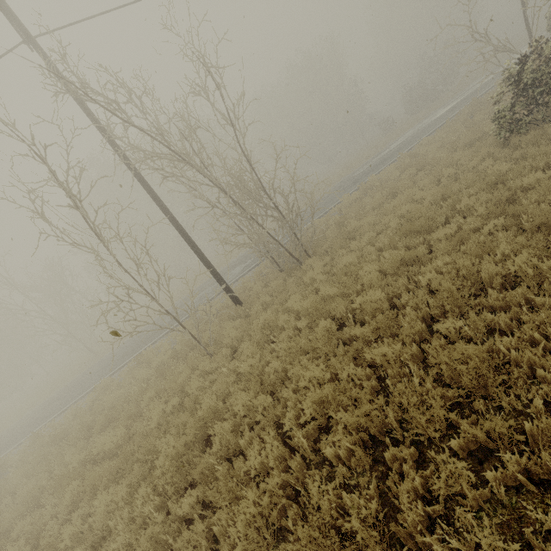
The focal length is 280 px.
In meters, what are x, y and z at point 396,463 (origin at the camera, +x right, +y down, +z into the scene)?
(1.51, 2.35, 3.44)

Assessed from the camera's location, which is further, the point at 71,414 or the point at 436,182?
the point at 71,414

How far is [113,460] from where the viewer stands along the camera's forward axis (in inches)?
296

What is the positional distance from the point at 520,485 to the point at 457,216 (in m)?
6.54

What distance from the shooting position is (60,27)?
9516 mm

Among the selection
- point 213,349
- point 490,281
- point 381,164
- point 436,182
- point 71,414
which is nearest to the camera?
point 490,281

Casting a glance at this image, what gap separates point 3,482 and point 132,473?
10127 millimetres

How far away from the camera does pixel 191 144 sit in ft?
33.4

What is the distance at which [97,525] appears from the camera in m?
5.53

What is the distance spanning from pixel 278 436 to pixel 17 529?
25.4ft

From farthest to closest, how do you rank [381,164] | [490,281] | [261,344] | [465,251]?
[381,164]
[261,344]
[465,251]
[490,281]

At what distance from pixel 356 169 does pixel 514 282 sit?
23259 mm

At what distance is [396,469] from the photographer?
11.3 feet

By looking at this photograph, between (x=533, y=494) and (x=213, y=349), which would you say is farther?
(x=213, y=349)

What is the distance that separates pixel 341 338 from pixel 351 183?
16.8 m

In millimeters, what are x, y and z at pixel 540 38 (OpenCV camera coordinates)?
(7838, -7022, 8156)

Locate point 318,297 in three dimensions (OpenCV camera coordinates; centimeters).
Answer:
(124, 64, 805)

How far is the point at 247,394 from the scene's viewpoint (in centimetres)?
591

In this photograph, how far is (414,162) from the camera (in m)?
13.9

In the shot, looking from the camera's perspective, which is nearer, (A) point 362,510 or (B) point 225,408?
(A) point 362,510

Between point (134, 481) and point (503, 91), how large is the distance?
15.6 metres

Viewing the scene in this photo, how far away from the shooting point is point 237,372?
773 centimetres
